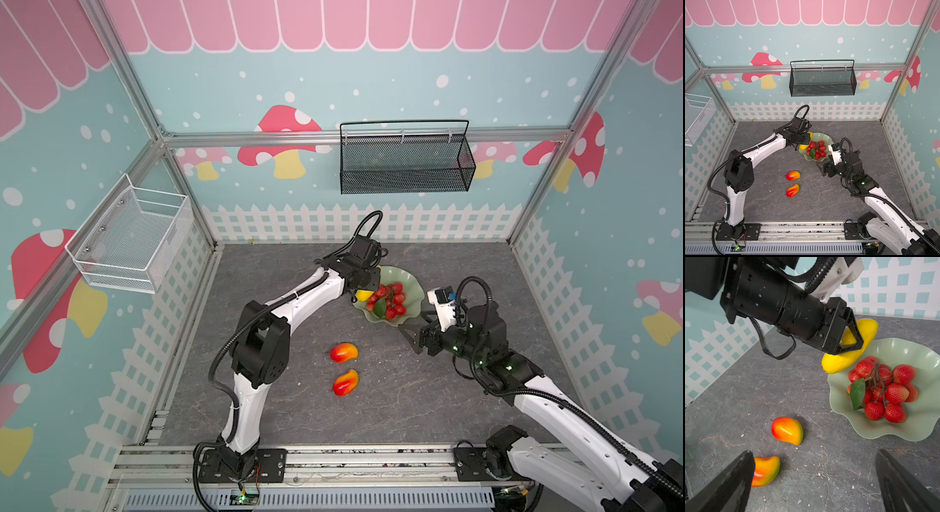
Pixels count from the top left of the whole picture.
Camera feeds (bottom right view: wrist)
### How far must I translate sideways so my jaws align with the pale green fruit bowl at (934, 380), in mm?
227 mm to the right

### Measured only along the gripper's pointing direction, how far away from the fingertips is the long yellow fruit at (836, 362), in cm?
~18.9 cm

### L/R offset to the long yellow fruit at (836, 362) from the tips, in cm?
3.8 cm to the right

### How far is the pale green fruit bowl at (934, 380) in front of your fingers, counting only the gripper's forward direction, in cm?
~18.3 cm

